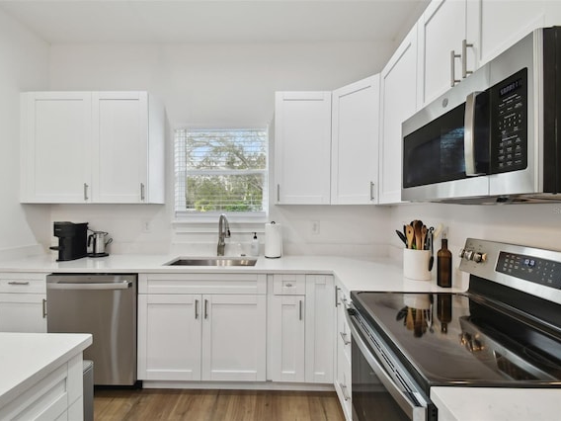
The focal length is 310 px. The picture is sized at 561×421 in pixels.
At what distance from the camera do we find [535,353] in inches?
36.2

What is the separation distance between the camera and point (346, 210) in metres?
2.84

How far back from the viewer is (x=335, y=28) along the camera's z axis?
8.53 feet

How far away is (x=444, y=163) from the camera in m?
1.19

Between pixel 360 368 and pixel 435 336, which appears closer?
pixel 435 336

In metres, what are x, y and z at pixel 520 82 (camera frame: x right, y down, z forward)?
(0.62, -0.33, 0.82)

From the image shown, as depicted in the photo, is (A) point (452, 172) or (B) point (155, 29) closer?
(A) point (452, 172)

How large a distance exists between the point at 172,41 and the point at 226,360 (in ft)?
8.90

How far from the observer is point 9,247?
7.89 ft

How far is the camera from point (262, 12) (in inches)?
93.5

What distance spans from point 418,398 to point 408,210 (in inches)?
72.8

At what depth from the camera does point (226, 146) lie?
9.51 feet

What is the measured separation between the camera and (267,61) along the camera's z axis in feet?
9.30

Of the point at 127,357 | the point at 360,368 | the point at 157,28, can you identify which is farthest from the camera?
the point at 157,28

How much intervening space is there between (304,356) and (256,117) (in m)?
2.03

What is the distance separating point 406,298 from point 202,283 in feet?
4.47

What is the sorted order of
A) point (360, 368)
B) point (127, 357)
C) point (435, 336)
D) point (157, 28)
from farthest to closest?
point (157, 28), point (127, 357), point (360, 368), point (435, 336)

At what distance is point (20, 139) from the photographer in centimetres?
250

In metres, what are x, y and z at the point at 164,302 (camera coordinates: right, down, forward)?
(-0.83, 0.65, 2.19)

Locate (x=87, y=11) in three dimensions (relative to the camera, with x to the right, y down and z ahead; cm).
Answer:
(-150, -154, 237)

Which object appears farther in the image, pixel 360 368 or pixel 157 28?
pixel 157 28

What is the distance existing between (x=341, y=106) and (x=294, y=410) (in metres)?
2.22

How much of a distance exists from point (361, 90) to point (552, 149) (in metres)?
1.74
